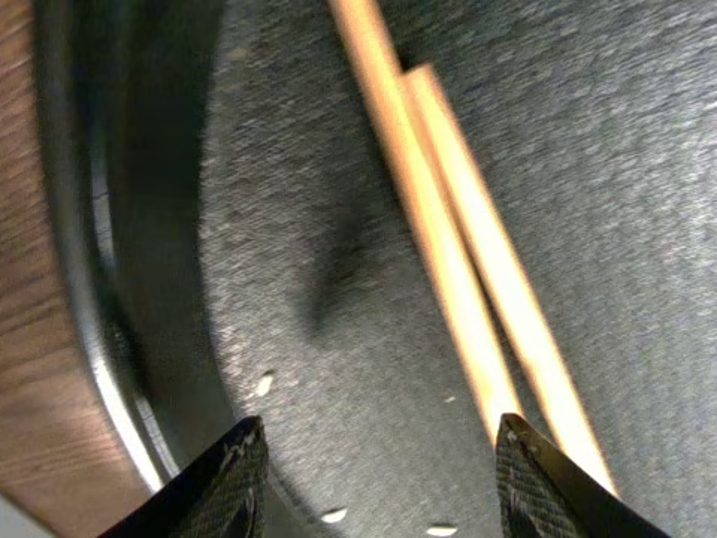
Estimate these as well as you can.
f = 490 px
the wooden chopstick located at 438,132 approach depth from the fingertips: 0.010 m
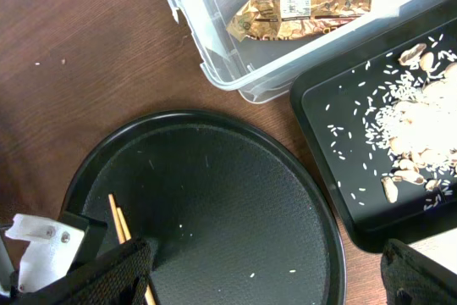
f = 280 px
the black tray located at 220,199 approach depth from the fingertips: 0.199 m
